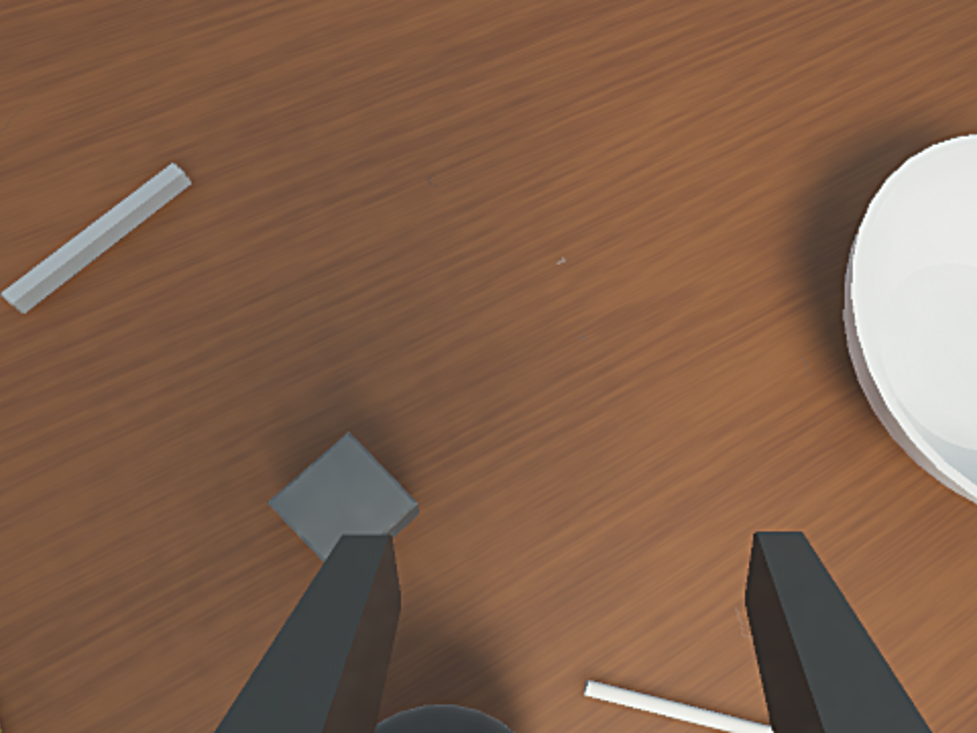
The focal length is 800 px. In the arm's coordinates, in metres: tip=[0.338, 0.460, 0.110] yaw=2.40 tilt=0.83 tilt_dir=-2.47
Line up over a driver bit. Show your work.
Driver bit: at (96, 239)
Spot straight below the gripper: (491, 589)
Error right in the image ≈ -0.115 m
Error up in the image ≈ 0.097 m
Image right, in the arm's axes = (cos(yaw), sin(yaw)) = (cos(2.40), sin(2.40)) = (-0.737, 0.675)
Image up, in the arm's axes = (-sin(yaw), cos(yaw)) = (-0.675, -0.737)
Move = error right * image right + error up * image up = -0.115 * (-0.737, 0.675) + 0.097 * (-0.675, -0.737) = (0.019, -0.149) m
Target = tip + move = (0.338, 0.460) + (0.019, -0.149) = (0.357, 0.311) m
Distance to move = sqrt(0.019^2 + (-0.149)^2) = 0.150 m
Lined up to begin with (within 0.02 m)? 0.150 >= 0.02, so no
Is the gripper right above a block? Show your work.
Block: at (345, 497)
Spot straight below the gripper: (491, 589)
Error right in the image ≈ -0.039 m
Error up in the image ≈ 0.022 m
Image right, in the arm's axes = (cos(yaw), sin(yaw)) = (cos(2.40), sin(2.40)) = (-0.737, 0.675)
Image up, in the arm's axes = (-sin(yaw), cos(yaw)) = (-0.675, -0.737)
Move = error right * image right + error up * image up = -0.039 * (-0.737, 0.675) + 0.022 * (-0.675, -0.737) = (0.014, -0.043) m
Target = tip + move = (0.338, 0.460) + (0.014, -0.043) = (0.352, 0.417) m
Distance to move = sqrt(0.014^2 + (-0.043)^2) = 0.045 m
Lined up (within 0.02 m)? 0.045 >= 0.02, so no
